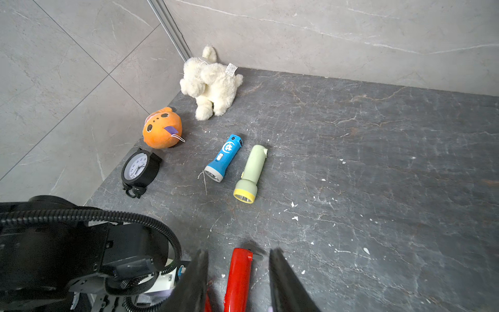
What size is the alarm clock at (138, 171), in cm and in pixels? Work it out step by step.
True size ≈ 14.3 cm
Edge pixels: (125, 192), (151, 152)
Size in pixels = √((151 − 125)² + (192 − 152)²) = 48 px
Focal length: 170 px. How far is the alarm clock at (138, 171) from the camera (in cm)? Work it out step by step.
Depth = focal length × true size / size in pixels = 170 × 14.3 / 48 = 50.6 cm
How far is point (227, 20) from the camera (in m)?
0.522
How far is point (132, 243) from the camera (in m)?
0.194
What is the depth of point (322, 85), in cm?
45.2
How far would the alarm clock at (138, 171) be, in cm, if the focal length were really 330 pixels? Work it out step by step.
Depth = focal length × true size / size in pixels = 330 × 14.3 / 48 = 98.3 cm
